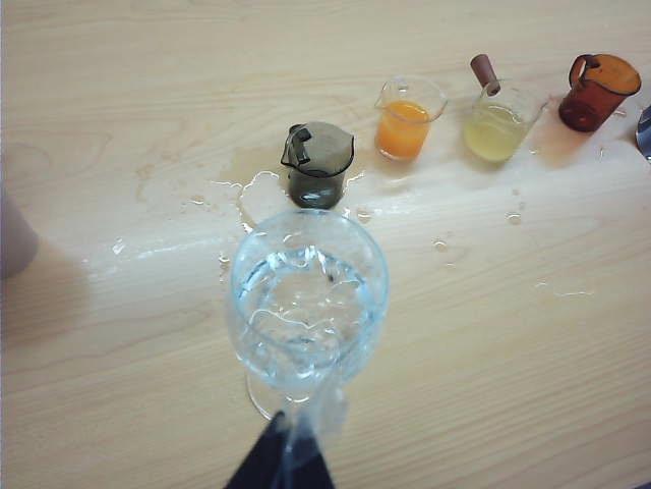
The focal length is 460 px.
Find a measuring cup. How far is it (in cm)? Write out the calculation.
Pixel: (602, 78)
Endpoints: (572, 66), (612, 110)
Size in pixels = sqrt((612 - 572)**2 + (110 - 66)**2) = 59 px
True size ~ 6.6 cm
Distance from the camera = focal length * true size / size in pixels = 460 * 6.6 / 59 = 51.5 cm
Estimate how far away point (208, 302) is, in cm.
38.4
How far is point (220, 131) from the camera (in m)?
0.465
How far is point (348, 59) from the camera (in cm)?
53.1
